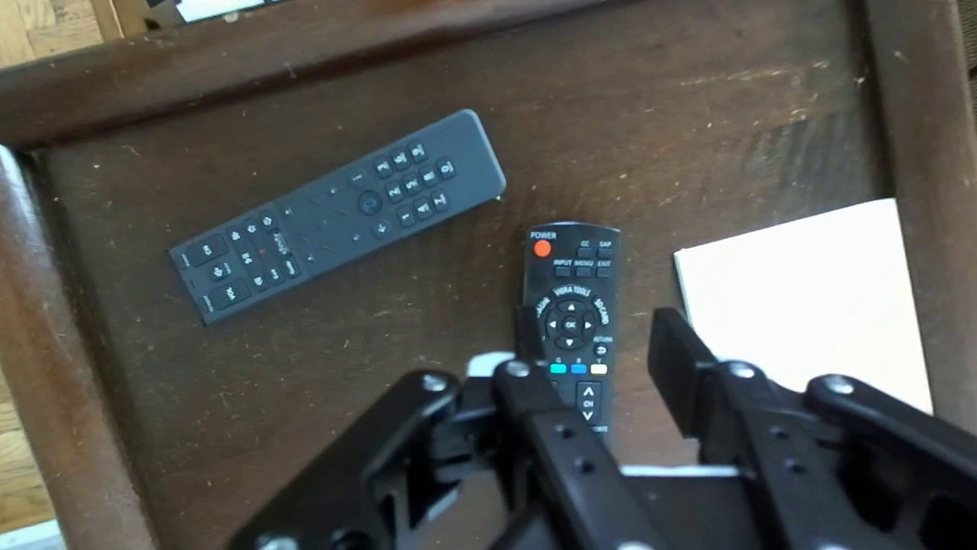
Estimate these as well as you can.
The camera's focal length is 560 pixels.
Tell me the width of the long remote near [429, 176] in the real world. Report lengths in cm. Approximately 4.3 centimetres.
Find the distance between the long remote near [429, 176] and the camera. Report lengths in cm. Around 27.5 centimetres.
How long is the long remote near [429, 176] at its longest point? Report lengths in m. I'd guess 0.168 metres.
